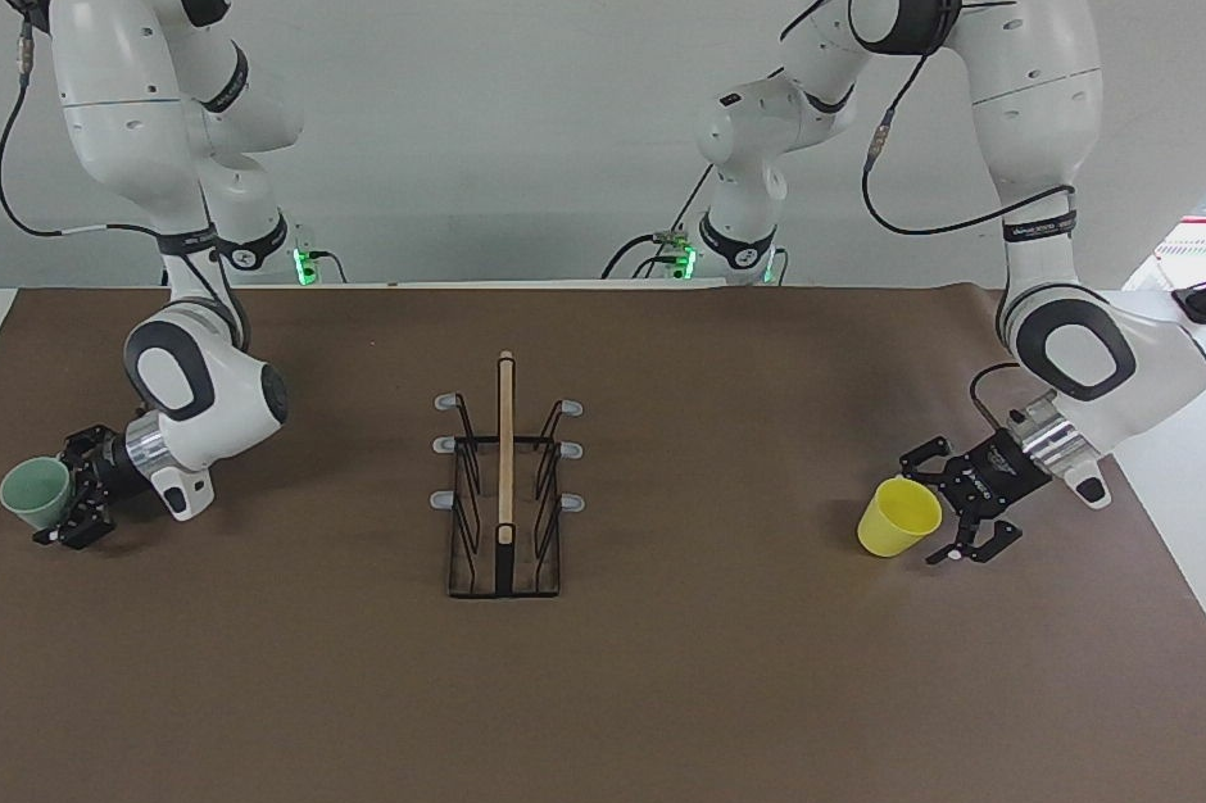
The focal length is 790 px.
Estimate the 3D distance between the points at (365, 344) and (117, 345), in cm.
36.4
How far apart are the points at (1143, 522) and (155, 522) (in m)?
1.272
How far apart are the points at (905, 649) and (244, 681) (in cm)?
75.4
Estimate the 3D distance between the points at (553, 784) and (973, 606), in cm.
55.3
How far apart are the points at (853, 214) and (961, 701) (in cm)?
141.1
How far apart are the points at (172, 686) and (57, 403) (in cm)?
47.0
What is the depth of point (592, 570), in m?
0.966
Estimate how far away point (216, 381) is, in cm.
85.1
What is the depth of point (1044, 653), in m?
0.916
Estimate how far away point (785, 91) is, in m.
1.106
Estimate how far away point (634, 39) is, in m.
1.561
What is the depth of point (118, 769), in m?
0.821
